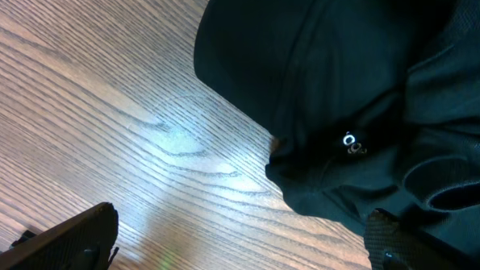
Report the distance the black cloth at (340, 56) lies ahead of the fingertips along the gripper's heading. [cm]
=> 8.5 centimeters or so.
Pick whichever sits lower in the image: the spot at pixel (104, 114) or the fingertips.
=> In the image, the fingertips appear lower than the spot at pixel (104, 114).
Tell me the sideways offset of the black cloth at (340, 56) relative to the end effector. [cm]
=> Just about 5.8 centimeters right.
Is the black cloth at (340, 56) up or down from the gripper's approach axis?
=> You'd move up.
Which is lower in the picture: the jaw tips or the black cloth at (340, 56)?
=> In the picture, the jaw tips appear lower than the black cloth at (340, 56).
